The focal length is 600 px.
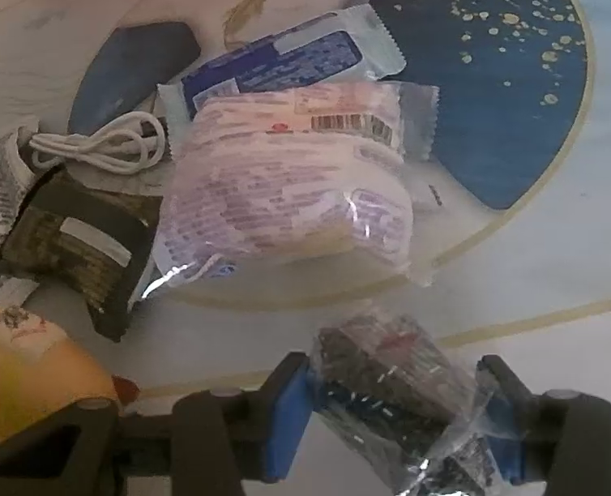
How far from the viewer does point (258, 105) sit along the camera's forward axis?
19.1 centimetres

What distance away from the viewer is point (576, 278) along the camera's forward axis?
17.8 centimetres

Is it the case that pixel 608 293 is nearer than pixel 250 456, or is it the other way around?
pixel 250 456

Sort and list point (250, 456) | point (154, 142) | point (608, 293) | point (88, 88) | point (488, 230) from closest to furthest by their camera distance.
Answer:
point (250, 456) → point (608, 293) → point (488, 230) → point (154, 142) → point (88, 88)

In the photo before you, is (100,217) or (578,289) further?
(100,217)

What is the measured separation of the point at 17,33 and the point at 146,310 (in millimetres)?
248

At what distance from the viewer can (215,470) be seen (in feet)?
0.244

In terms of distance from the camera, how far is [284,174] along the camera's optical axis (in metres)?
0.170

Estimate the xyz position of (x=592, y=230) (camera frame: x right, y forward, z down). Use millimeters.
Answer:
(95, 184, -5)

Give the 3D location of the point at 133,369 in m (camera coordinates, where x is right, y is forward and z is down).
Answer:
(-0.062, 0.206, 0.043)

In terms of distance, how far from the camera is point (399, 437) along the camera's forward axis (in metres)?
0.116

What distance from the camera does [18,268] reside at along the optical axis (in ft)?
0.709

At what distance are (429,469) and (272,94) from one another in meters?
0.131

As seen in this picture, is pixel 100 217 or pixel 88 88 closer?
pixel 100 217

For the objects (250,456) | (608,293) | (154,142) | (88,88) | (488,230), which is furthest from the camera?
(88,88)

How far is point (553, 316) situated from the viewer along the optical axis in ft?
0.573

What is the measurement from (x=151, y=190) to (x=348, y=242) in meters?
0.106

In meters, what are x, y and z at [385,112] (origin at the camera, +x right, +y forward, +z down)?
(0.026, 0.193, -0.044)

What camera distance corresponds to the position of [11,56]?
337mm

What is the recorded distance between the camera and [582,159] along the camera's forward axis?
197mm

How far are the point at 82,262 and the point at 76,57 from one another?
0.166 m

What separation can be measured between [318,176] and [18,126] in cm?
19.1
